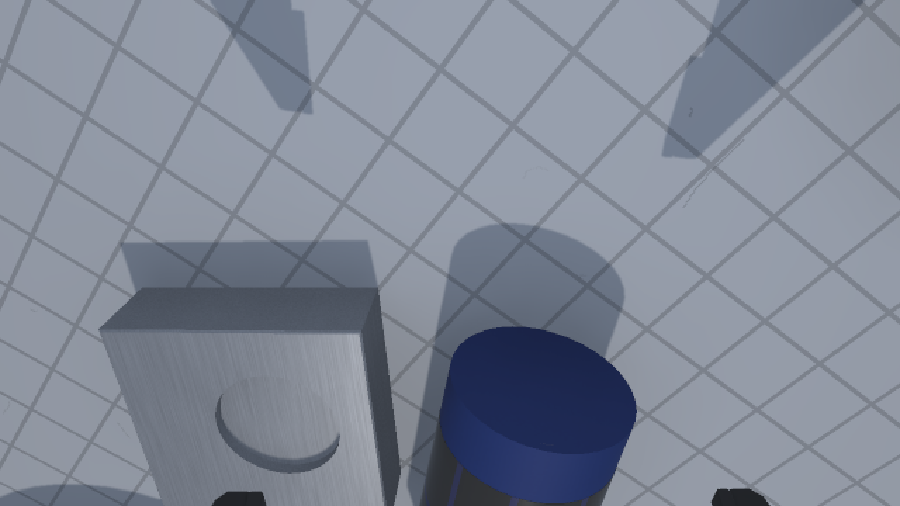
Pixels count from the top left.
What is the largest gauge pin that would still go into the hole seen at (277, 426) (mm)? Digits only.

34

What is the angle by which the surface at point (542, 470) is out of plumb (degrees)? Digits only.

89

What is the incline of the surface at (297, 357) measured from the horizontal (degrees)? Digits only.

0

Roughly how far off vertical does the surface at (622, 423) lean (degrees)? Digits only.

0

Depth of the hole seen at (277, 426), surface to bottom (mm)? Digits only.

3

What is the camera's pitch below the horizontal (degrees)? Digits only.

62

